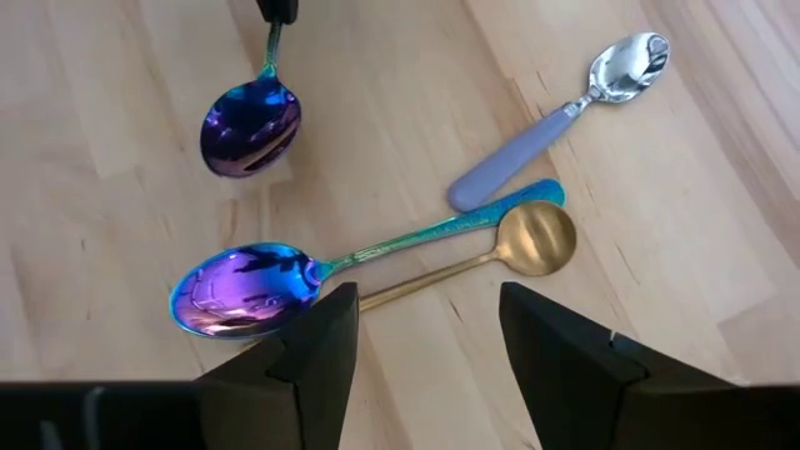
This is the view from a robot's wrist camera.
### Gripper needs to face the pale lilac handle at pixel (515, 159). What's the shift across and up/down? Use cm.
right: 5.5 centimeters / up: 1.2 centimeters

### from the fingertips, is the slim gold spoon at pixel (501, 254) under 20 centimeters away
yes

### How far forward of the tool tip is the pale lilac handle at pixel (515, 159), along the tool axis? Use cm.
approximately 12.9 centimeters

### Question for the scene: gripper goes 12 centimeters ahead in its facing direction — is the teal handle at pixel (328, 270) still beyond it?
no

### Sideways adjustment for the teal handle at pixel (328, 270)? Use cm.
left: 4.5 centimeters

